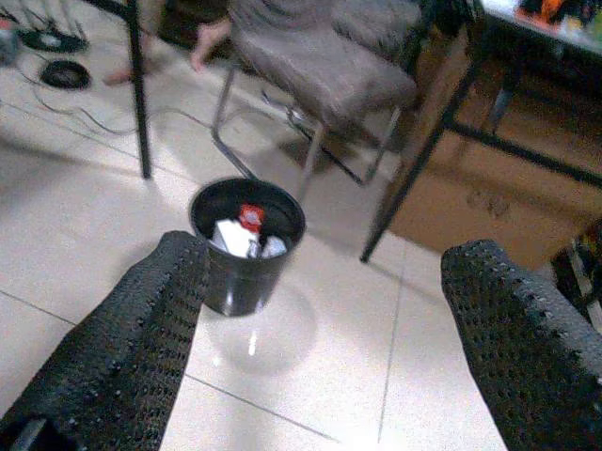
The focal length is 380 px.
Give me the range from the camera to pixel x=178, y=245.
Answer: 8.8 centimetres
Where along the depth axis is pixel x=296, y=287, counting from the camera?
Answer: 100.1 centimetres
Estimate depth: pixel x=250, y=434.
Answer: 75.1 centimetres
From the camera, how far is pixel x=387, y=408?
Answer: 84.8 centimetres
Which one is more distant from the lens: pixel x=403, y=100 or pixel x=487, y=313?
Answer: Pixel x=403, y=100
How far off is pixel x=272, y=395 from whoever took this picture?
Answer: 81.1 centimetres
